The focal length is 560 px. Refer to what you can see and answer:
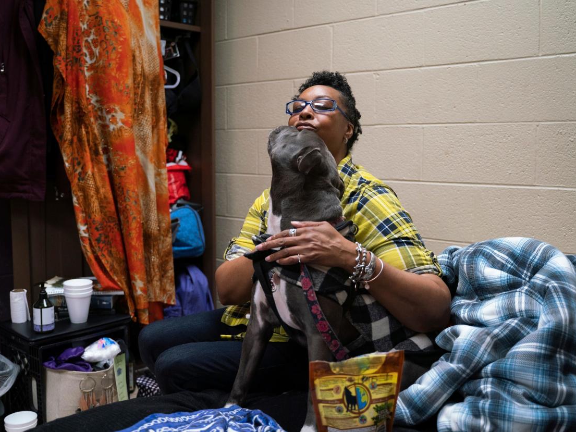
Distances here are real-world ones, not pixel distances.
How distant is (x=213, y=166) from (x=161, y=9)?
883 millimetres

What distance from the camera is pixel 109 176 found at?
2.65 m

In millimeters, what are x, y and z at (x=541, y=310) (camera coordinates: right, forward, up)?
(619, 1380, -232)

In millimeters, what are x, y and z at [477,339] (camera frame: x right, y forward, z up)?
(468, 1397, -306)

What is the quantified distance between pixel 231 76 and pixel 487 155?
61.3 inches

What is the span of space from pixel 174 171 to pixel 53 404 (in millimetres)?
1410

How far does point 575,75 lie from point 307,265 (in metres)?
1.36

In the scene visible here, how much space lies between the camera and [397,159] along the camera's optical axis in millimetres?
2518

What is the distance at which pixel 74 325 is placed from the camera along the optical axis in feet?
7.94

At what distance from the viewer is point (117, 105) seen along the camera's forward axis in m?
2.58

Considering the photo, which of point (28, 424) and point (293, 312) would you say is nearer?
point (293, 312)

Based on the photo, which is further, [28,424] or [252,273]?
[28,424]

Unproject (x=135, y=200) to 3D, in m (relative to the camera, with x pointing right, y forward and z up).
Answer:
(-0.71, 2.64, 0.07)

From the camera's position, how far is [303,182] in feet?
4.55

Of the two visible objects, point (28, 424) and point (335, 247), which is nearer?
point (335, 247)

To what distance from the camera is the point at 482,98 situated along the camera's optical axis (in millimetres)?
2251

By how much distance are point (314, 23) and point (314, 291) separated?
1.83 m

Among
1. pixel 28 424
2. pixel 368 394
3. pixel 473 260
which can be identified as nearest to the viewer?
pixel 368 394

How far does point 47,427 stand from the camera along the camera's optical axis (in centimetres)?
137

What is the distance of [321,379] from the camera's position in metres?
1.15

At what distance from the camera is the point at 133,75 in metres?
2.67

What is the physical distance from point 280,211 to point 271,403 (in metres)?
0.53

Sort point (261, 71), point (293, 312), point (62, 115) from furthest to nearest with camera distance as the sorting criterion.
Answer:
point (261, 71) → point (62, 115) → point (293, 312)
